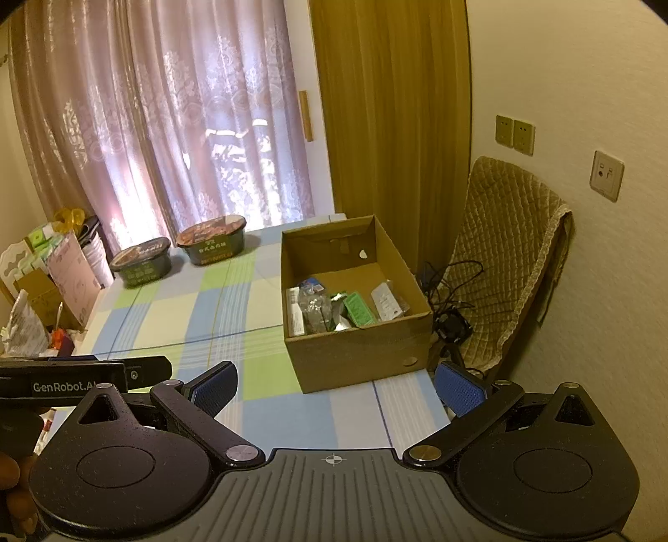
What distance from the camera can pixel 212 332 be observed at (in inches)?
24.87

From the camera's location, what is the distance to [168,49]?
107.3 centimetres

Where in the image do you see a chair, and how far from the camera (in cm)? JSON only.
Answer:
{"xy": [513, 267], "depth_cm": 75.3}

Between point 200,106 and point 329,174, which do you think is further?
point 200,106

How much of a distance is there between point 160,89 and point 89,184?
2.347 feet

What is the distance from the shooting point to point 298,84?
119.8cm

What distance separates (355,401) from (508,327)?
0.571 m

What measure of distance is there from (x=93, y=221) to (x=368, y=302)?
5.712 ft

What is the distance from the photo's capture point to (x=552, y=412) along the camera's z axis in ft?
0.207

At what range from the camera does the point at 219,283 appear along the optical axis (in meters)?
0.768

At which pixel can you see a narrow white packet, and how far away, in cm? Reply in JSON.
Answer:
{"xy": [295, 312], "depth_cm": 50.0}

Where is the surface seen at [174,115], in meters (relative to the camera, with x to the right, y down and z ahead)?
(-0.850, -0.936, 1.319)

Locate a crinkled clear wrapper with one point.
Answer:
(317, 308)

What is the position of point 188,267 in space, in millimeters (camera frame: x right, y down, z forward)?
(-426, -66, 845)

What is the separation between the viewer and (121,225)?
157.5 cm

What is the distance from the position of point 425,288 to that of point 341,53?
32.13 inches

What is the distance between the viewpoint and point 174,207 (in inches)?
63.93

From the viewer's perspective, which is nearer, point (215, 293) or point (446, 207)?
point (215, 293)

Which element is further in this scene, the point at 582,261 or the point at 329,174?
the point at 329,174

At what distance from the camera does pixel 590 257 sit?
21.39 inches
